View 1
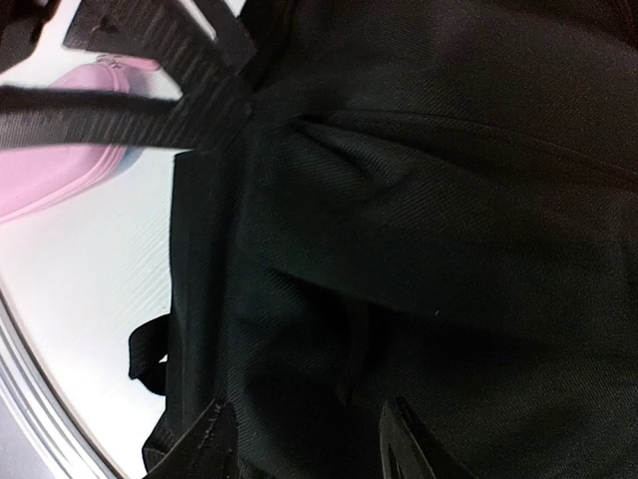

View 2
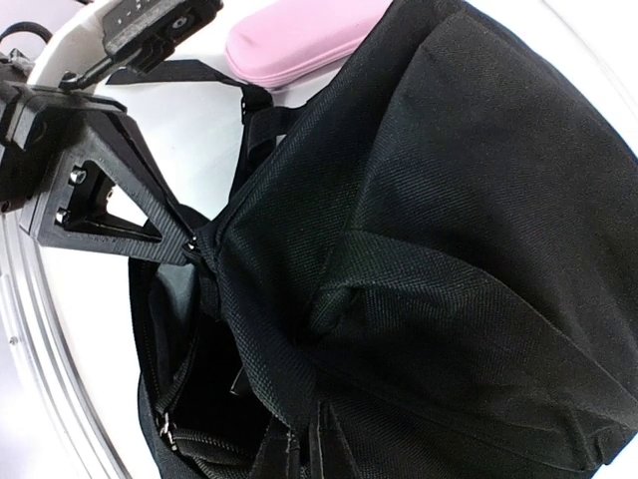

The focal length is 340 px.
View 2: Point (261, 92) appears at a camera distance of 31.4 cm.
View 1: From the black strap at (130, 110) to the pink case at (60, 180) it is 19.2 cm.
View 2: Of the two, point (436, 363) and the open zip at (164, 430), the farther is point (436, 363).
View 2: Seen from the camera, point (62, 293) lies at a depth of 30.9 cm.
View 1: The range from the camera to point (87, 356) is 24.3 cm.
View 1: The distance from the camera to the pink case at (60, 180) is 19.4 cm.
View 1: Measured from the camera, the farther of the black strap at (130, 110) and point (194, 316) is point (194, 316).
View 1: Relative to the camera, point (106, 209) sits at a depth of 23.6 cm.
